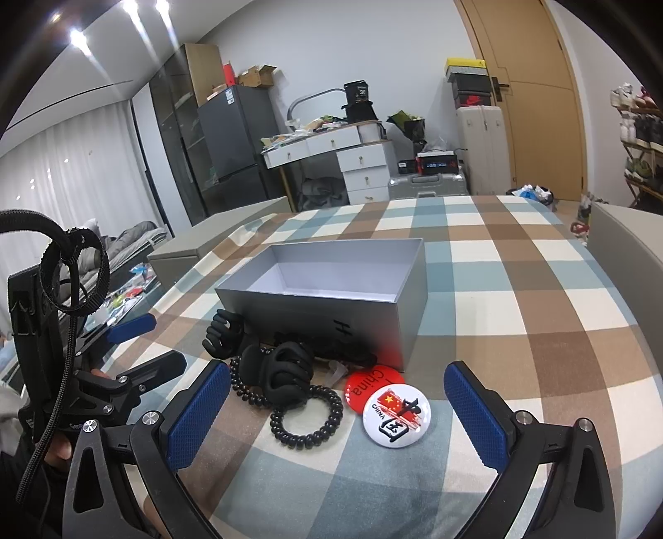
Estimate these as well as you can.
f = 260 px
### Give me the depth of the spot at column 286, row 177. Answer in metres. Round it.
about 2.0 m

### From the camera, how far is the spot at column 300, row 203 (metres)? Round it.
about 2.1 m

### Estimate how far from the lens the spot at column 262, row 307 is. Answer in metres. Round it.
about 0.2 m

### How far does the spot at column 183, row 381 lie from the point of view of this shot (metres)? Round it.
about 0.2 m

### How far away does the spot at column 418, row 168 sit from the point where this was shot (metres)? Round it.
about 1.3 m

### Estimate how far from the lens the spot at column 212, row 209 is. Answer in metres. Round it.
about 2.3 m

